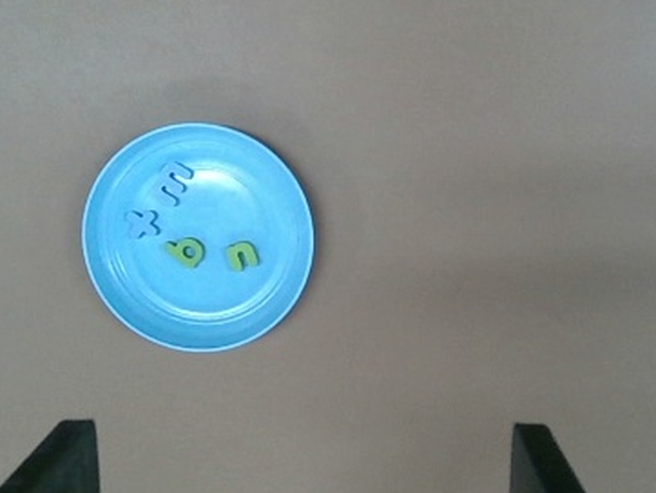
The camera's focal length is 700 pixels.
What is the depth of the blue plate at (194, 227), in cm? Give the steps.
True size ≈ 19.9 cm
Opposite edges: (82, 237), (312, 237)
Size in pixels = 312 - 82 = 230 px
Distance = focal length · true size / size in pixels = 700 · 19.9 / 230 = 60.6 cm
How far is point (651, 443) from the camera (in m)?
0.646
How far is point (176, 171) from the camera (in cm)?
61.3
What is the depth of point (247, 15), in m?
0.601
